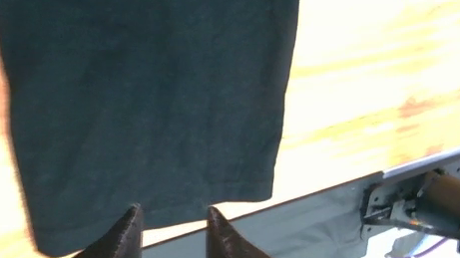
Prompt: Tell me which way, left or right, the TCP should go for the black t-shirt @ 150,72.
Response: Easy: left.

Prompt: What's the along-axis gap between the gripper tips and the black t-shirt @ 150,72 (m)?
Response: Approx. 0.135 metres.

